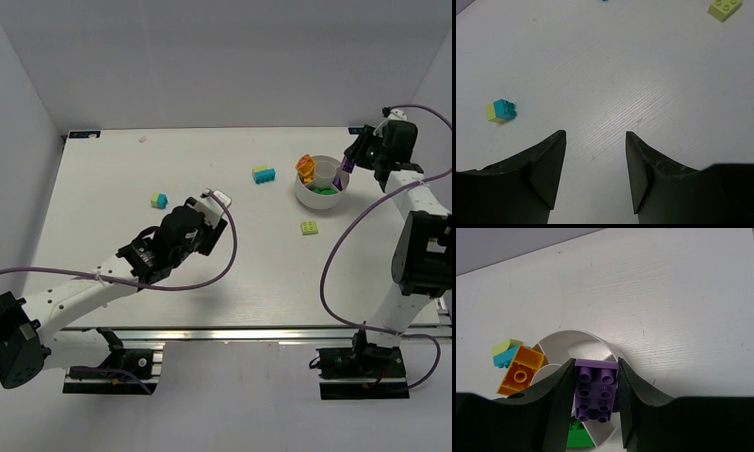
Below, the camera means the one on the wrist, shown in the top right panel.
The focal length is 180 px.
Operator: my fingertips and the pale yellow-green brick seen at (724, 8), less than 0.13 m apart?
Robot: no
